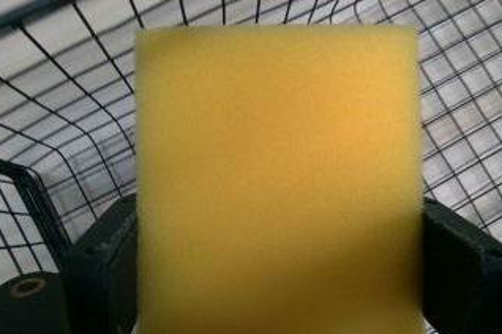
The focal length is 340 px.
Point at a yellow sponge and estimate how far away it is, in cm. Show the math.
Pixel: (280, 196)
Endpoints: (138, 202), (421, 201)
Size in the image = √((421 − 138)² + (202 − 201)²) = 283 px
Physical size ≈ 6.2 cm
Depth = focal length × physical size ÷ size in the image = 340 × 6.2 ÷ 283 = 7.4 cm
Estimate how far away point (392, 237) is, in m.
0.075
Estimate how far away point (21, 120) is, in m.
0.148
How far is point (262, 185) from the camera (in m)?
0.073
